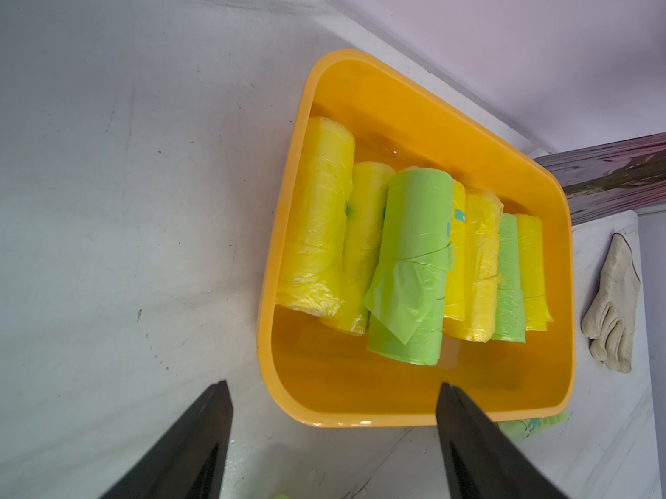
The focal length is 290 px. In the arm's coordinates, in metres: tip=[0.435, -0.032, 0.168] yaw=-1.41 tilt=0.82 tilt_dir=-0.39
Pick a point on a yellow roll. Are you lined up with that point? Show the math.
Yellow roll: at (310, 273)
Going straight down, the gripper lands at: (255, 347)
Error right in the image ≈ 0.022 m
Error up in the image ≈ 0.048 m
Image right, in the arm's axes = (cos(yaw), sin(yaw)) = (cos(-1.41), sin(-1.41)) = (0.160, -0.987)
Image up, in the arm's axes = (-sin(yaw), cos(yaw)) = (0.987, 0.160)
Move = error right * image right + error up * image up = 0.022 * (0.160, -0.987) + 0.048 * (0.987, 0.160) = (0.051, -0.014) m
New position = tip + move = (0.435, -0.032) + (0.051, -0.014) = (0.486, -0.046) m
Distance to move = sqrt(0.051^2 + (-0.014)^2) = 0.053 m
Lined up (within 0.02 m)? 0.053 >= 0.02, so no
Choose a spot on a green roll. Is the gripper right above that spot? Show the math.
Green roll: at (511, 321)
Going straight down, the gripper lands at: (255, 347)
Error right in the image ≈ 0.250 m
Error up in the image ≈ 0.012 m
Image right, in the arm's axes = (cos(yaw), sin(yaw)) = (cos(-1.41), sin(-1.41)) = (0.160, -0.987)
Image up, in the arm's axes = (-sin(yaw), cos(yaw)) = (0.987, 0.160)
Move = error right * image right + error up * image up = 0.250 * (0.160, -0.987) + 0.012 * (0.987, 0.160) = (0.052, -0.245) m
New position = tip + move = (0.435, -0.032) + (0.052, -0.245) = (0.487, -0.277) m
Distance to move = sqrt(0.052^2 + (-0.245)^2) = 0.250 m
Lined up (within 0.02 m)? 0.250 >= 0.02, so no
